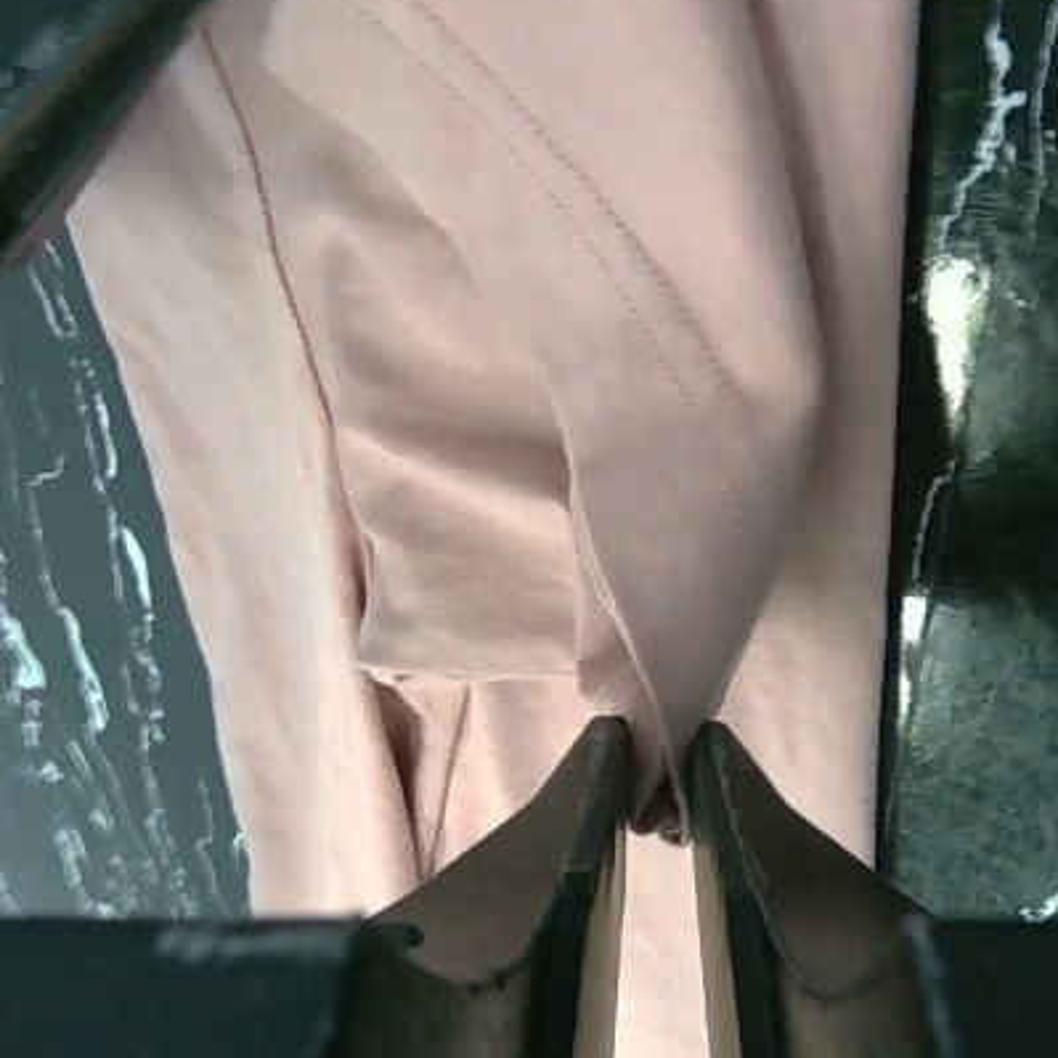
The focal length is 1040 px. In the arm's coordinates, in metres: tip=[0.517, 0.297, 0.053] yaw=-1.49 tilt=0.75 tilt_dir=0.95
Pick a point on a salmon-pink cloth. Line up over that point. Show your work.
Salmon-pink cloth: pixel (494, 266)
Going straight down, the gripper lands at: (679, 725)
Error right in the picture ≈ -0.041 m
Error up in the picture ≈ 0.063 m
Picture right, in the arm's axes = (cos(yaw), sin(yaw)) = (cos(-1.49), sin(-1.49)) = (0.081, -0.997)
Picture up, in the arm's axes = (-sin(yaw), cos(yaw)) = (0.997, 0.081)
Move = error right × picture right + error up × picture up = -0.041 × (0.081, -0.997) + 0.063 × (0.997, 0.081) = (0.059, 0.046) m
New position = tip + move = (0.517, 0.297) + (0.059, 0.046) = (0.576, 0.343) m
Distance to move = √(0.059² + 0.046²) = 0.075 m
Lined up before the move (within 0.02 m)? 0.075 ≥ 0.02, so no
